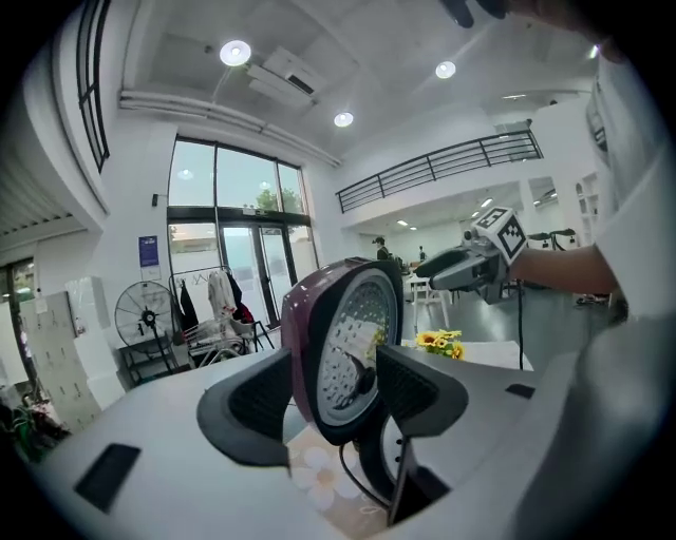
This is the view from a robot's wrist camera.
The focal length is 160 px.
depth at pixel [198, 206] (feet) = 7.7
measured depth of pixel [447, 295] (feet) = 10.1
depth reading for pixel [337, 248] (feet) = 16.6
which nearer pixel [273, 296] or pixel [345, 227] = pixel [273, 296]
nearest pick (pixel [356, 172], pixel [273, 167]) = pixel [273, 167]
